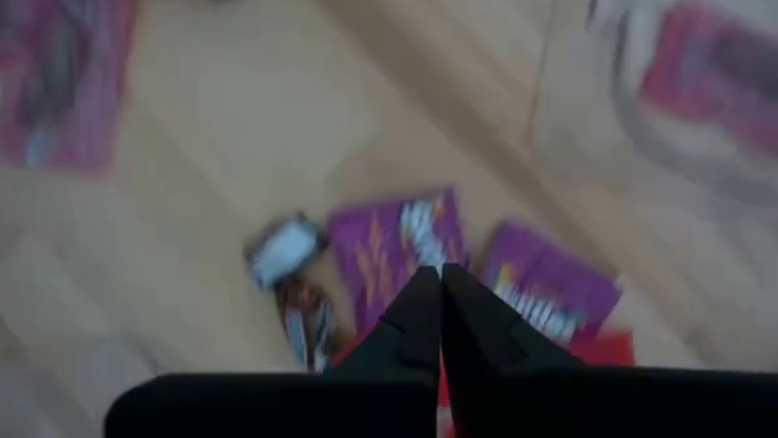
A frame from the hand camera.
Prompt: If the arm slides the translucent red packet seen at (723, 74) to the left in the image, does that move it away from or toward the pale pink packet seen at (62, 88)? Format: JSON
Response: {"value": "toward"}

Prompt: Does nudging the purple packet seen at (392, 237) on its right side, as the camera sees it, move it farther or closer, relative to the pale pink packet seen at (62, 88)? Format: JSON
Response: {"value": "closer"}

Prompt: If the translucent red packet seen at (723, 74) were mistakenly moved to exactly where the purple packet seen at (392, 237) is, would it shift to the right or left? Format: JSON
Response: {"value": "left"}

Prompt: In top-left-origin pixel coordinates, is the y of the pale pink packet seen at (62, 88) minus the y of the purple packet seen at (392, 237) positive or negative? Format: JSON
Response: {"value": "negative"}

